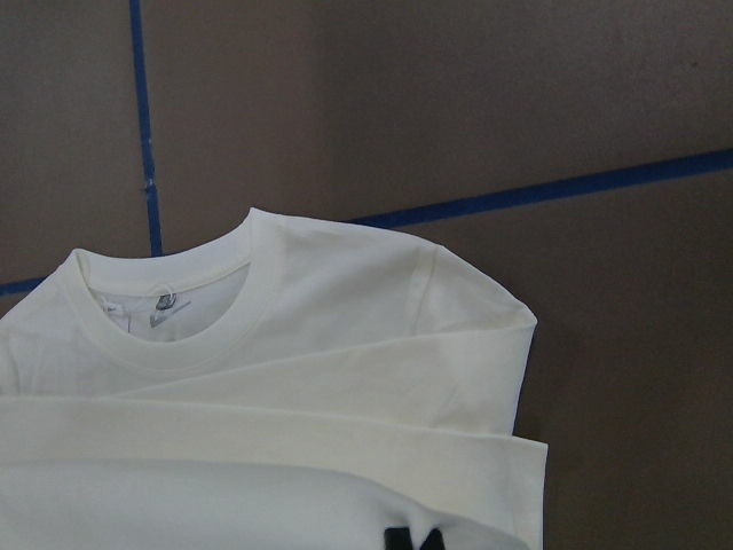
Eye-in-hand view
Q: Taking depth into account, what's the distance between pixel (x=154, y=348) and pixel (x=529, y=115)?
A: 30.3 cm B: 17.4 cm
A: A: 30.3 cm
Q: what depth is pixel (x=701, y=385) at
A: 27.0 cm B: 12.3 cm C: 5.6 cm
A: A: 27.0 cm
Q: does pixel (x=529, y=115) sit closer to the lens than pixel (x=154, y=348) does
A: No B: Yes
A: B: Yes
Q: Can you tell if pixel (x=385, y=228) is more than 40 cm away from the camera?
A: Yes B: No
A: B: No
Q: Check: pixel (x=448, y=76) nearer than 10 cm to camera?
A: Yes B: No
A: B: No
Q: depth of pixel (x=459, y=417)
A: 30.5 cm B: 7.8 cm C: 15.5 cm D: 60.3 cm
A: A: 30.5 cm
